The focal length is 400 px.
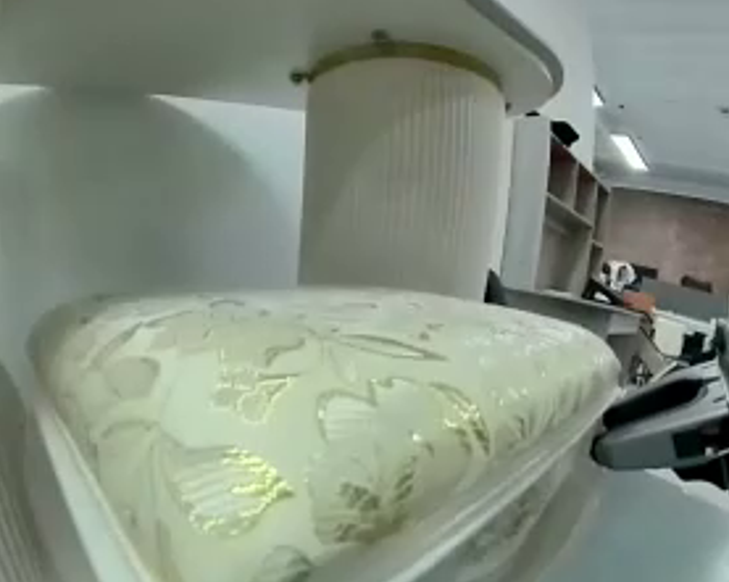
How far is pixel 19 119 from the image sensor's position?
0.481 m

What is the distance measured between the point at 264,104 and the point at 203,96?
10.7cm

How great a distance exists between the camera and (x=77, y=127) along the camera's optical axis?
54.8cm

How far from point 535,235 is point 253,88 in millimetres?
1099

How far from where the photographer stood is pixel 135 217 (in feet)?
2.048

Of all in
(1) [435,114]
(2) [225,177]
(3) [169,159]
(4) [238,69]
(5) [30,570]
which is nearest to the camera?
(5) [30,570]

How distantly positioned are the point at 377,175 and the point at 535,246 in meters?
1.087

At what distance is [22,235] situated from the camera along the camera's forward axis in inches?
19.28

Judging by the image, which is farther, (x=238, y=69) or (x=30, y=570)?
(x=238, y=69)

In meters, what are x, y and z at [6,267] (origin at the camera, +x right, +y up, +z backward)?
(-0.529, 0.080, -0.472)

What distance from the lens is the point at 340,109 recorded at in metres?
0.531

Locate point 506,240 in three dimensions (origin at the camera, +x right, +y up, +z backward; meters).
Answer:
(0.503, 0.189, -1.506)

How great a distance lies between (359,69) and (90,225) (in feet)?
1.499

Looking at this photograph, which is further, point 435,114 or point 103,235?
point 103,235

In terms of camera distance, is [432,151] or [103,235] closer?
[432,151]

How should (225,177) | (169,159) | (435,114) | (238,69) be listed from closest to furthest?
1. (435,114)
2. (238,69)
3. (169,159)
4. (225,177)

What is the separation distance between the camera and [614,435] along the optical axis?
25.9 centimetres

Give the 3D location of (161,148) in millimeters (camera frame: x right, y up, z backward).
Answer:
(-328, 266, -652)

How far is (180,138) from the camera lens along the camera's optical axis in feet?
2.215

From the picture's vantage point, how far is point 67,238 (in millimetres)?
541

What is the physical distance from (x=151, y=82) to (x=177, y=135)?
111 millimetres

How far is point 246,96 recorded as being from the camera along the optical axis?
2.211 feet

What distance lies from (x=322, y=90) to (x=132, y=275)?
1.363ft
